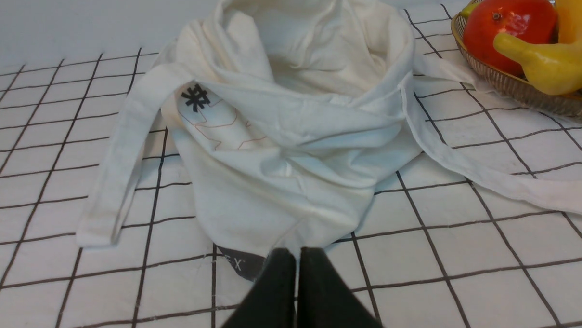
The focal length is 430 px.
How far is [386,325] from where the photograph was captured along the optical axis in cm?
25.1

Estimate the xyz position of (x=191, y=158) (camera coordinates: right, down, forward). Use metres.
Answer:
(-0.085, -0.005, 0.371)

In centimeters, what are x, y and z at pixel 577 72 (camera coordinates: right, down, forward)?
(21.4, -6.8, 32.9)

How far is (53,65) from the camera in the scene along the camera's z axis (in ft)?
1.76

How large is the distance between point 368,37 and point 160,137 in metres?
0.22

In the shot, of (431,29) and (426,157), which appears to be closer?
(426,157)

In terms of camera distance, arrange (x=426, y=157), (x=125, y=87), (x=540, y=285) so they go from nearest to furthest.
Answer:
(x=540, y=285) < (x=426, y=157) < (x=125, y=87)

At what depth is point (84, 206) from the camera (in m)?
0.35

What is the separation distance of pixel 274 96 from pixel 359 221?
10.8 centimetres

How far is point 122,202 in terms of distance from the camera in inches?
13.53

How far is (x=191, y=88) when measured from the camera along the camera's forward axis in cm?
35.1

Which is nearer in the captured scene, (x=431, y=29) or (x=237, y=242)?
(x=237, y=242)

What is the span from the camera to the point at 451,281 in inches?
10.59

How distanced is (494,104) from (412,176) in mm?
130

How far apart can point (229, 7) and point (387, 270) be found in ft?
0.82

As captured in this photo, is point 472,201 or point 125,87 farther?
point 125,87

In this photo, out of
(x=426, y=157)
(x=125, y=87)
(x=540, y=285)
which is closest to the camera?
(x=540, y=285)

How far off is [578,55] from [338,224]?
21.7 centimetres

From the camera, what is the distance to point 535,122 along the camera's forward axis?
38.2 cm

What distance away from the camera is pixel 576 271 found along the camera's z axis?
26.9 centimetres

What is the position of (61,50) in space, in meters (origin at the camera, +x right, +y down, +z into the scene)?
(-0.285, -0.140, 0.544)

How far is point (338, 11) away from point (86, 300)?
33.8 centimetres

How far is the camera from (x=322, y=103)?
31.6 cm
